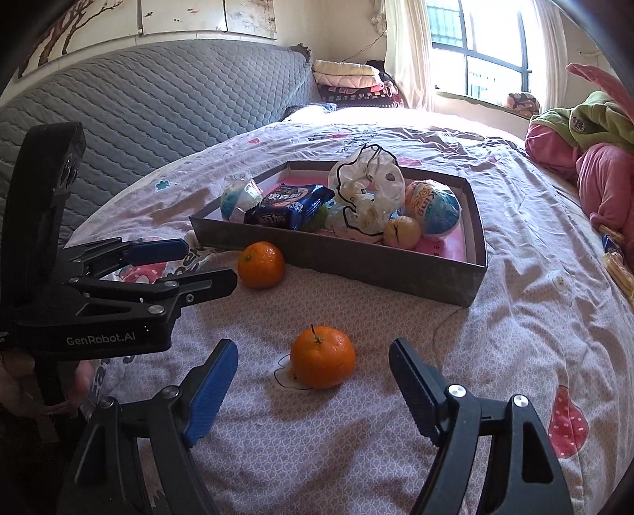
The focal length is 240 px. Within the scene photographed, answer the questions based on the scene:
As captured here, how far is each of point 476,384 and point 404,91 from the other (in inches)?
105.17

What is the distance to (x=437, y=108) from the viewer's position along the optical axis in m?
1.916

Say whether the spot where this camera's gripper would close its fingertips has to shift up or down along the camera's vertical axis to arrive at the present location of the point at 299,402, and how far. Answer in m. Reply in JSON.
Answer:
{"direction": "down", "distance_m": 0.036}

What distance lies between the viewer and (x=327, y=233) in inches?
9.09

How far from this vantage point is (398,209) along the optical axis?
8.30 inches

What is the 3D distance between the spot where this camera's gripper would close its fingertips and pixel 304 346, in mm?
9

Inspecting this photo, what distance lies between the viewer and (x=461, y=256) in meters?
0.190

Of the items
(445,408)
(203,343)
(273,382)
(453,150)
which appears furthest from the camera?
(453,150)

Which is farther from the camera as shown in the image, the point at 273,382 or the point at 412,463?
the point at 273,382

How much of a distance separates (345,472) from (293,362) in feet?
0.231

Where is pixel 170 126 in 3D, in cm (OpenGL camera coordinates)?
(-51.1, 53.3, -62.7)

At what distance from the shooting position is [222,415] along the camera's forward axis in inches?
4.72

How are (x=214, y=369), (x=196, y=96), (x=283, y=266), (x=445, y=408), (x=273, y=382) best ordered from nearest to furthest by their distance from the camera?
(x=445, y=408), (x=214, y=369), (x=273, y=382), (x=283, y=266), (x=196, y=96)

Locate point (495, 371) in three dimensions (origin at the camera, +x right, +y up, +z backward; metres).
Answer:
(0.113, -0.059, -0.113)

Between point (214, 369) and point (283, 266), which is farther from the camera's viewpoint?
point (283, 266)

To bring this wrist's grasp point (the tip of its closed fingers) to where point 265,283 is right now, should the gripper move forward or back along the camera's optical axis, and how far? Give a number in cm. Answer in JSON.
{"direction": "forward", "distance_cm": 5.9}

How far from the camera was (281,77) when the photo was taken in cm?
108.4

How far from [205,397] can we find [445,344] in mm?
141

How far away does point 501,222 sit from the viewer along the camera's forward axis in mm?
242

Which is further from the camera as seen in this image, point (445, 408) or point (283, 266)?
point (283, 266)

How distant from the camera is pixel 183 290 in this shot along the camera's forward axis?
0.117 metres

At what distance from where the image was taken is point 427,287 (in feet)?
0.543

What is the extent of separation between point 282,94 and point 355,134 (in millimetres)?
897

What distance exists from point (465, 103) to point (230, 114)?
8.046 ft

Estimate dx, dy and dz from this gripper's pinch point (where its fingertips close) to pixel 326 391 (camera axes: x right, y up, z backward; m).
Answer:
(0.006, -0.031, -0.002)

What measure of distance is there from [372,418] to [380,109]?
1.564 metres

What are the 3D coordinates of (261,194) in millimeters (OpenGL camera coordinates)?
(-61, 95, -264)
